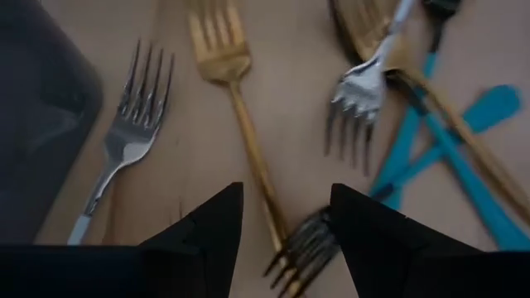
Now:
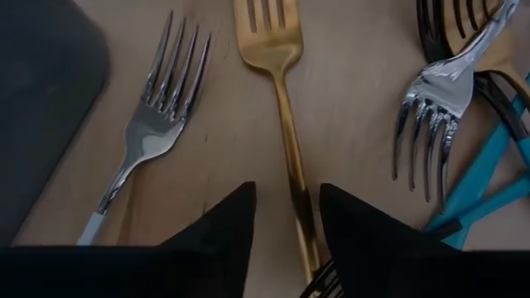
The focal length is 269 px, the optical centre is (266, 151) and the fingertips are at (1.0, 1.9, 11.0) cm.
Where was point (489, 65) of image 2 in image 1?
[393, 66]
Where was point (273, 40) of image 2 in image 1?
[226, 55]
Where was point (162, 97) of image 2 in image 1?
[136, 109]
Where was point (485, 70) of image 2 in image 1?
[391, 69]
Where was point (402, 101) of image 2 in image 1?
[331, 99]
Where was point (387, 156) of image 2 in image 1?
[322, 141]
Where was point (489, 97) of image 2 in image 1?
[398, 87]
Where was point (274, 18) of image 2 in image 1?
[225, 39]
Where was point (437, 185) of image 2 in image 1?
[364, 157]
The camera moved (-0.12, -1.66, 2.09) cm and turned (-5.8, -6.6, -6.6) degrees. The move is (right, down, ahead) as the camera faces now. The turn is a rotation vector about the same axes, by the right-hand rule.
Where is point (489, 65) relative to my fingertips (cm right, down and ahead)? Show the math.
In image 1: (393, 66)
Lens distortion: small
Without the rotation = (393, 66) rotated by (5.8, 6.6, 6.6) degrees = (451, 47)
Parallax in x = 451 - 489 = -38 px
Pixels from centre = 451 - 266 = 185 px
Depth = (focal length × move right - pixels from centre × move ahead) / parallax = (269 × (-0.12) - 185 × 2.09) / (-38) = (-32.28 - 386.65) / (-38) = -418.93 / (-38) = 11.0 cm
Right of the camera = (x - centre x) × depth / focal length = (489 - 266) × 11.0 / 269 = 9.1 cm
Down from the camera = (y - centre y) × depth / focal length = (65 - 151) × 11.0 / 269 = -3.5 cm
From the fingertips = (right, down, depth) - fingertips = (9.1, -3.5, 11.0) - (1.0, 1.9, 11.0) = (8.1, -5.4, 0.0) cm
Would closing now pinch that exact spot? no
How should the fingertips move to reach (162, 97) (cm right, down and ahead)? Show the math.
In image 1: (136, 109)
Lens distortion: small
Without the rotation = (136, 109) rotated by (5.8, 6.6, 6.6) degrees = (177, 71)
Parallax in y = 71 - 97 = -26 px
Pixels from centre = 71 - 151 = -80 px
Depth = (focal length × move down - pixels from centre × move ahead) / parallax = (269 × (-1.66) - (-80) × 2.09) / (-26) = (-446.54 - (-167.2)) / (-26) = -279.34 / (-26) = 10.7 cm
Right of the camera = (x - centre x) × depth / focal length = (162 - 266) × 10.7 / 269 = -4.1 cm
Down from the camera = (y - centre y) × depth / focal length = (97 - 151) × 10.7 / 269 = -2.1 cm
From the fingertips = (right, down, depth) - fingertips = (-4.1, -2.1, 10.7) - (1.0, 1.9, 11.0) = (-5.1, -4.0, -0.3) cm
Would closing now pinch that exact spot? no
